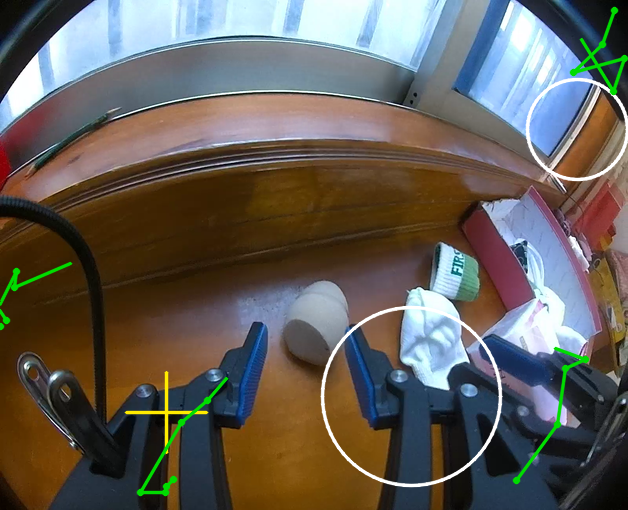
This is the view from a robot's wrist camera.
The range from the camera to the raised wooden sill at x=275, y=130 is 12.7 cm.
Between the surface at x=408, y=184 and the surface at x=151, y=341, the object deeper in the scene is the surface at x=408, y=184.
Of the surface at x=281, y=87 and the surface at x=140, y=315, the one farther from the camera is the surface at x=281, y=87.
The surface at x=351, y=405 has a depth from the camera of 14.3 cm.
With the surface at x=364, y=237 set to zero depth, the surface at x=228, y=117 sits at -8.7 cm.
